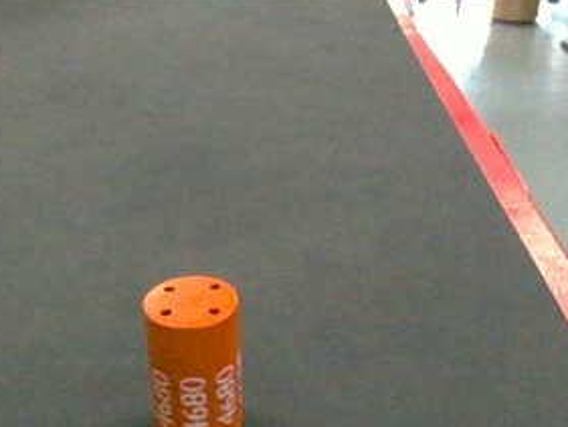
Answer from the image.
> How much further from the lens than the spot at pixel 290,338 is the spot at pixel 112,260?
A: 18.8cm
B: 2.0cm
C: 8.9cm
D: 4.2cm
C
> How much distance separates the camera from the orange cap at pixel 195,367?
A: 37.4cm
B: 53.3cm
A
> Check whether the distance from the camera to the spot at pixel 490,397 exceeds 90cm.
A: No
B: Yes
A
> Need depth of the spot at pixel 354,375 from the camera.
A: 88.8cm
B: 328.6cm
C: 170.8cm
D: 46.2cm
D
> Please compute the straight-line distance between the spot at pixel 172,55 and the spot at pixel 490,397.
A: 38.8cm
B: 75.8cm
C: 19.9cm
B
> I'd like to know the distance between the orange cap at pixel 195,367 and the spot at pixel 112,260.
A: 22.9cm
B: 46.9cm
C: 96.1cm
A
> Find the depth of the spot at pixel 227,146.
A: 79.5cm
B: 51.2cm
A
